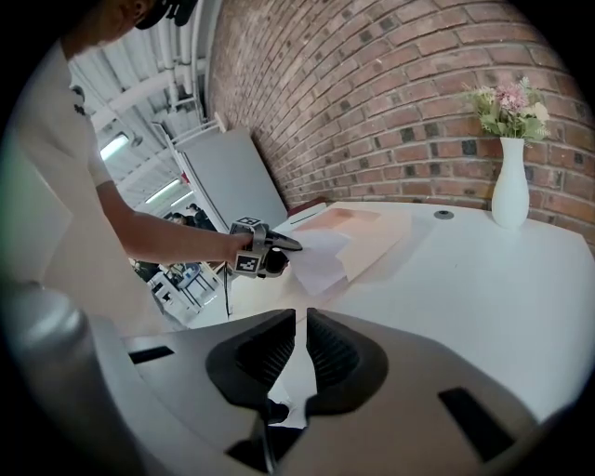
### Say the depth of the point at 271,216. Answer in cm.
123.2 cm

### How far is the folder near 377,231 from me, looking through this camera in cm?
29.8 cm

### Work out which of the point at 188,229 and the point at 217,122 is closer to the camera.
the point at 188,229

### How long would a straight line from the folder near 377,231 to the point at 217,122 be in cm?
207.1 cm

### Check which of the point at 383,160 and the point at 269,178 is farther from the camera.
the point at 269,178

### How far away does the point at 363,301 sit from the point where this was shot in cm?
23.8 cm

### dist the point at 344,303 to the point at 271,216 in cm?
108.0 cm

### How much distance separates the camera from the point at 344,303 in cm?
25.4 cm

